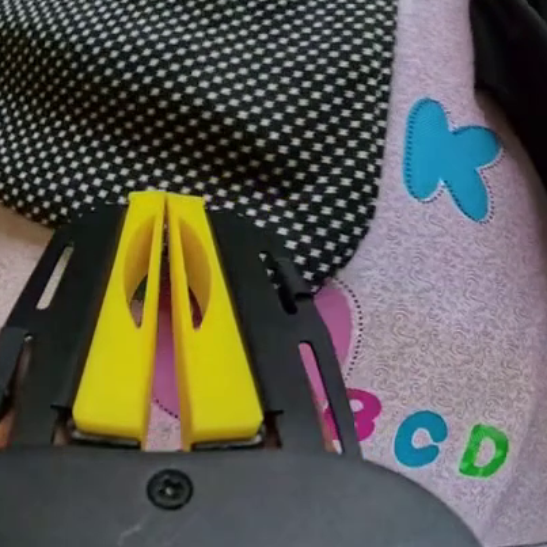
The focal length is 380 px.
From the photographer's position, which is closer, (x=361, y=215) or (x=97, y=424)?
(x=97, y=424)

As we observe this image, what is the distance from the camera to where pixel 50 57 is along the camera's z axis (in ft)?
0.704

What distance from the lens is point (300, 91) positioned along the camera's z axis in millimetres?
229

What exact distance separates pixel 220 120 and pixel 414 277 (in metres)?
0.176

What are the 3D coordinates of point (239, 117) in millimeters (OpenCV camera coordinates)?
(-18, -95, 224)

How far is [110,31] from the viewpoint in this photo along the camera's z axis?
0.215 m

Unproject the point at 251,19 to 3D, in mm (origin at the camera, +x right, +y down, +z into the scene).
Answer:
(-7, -171, 227)

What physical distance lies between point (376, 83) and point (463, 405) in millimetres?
242

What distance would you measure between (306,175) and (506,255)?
17.9 cm

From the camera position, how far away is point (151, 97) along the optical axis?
0.223 m

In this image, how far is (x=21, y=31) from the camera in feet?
0.688

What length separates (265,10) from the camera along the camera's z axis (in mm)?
227

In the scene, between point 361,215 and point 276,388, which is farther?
point 361,215

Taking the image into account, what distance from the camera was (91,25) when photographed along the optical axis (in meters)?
0.213

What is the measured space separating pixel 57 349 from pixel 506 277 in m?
0.314

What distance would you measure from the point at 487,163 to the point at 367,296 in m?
0.144

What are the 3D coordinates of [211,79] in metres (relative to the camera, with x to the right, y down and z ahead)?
(-0.036, -0.123, 0.223)

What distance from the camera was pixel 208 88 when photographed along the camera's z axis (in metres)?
0.223

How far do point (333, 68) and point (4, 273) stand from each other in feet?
0.925

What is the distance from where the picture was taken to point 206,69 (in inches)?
8.77

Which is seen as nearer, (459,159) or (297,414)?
(297,414)
